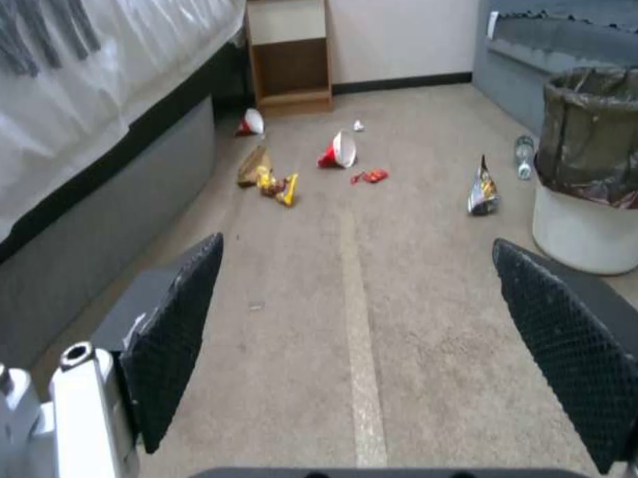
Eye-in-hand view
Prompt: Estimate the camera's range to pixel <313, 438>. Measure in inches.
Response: Somewhere near 17.3 in.

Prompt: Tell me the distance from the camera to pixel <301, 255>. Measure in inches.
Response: I'd say 30.7 in.

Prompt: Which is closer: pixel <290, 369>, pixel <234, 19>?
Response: Pixel <290, 369> is closer to the camera.

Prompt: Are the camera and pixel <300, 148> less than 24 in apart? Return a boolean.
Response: False

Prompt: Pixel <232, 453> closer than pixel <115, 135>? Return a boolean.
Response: True

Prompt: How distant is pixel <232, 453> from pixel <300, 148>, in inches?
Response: Close to 39.7 in.

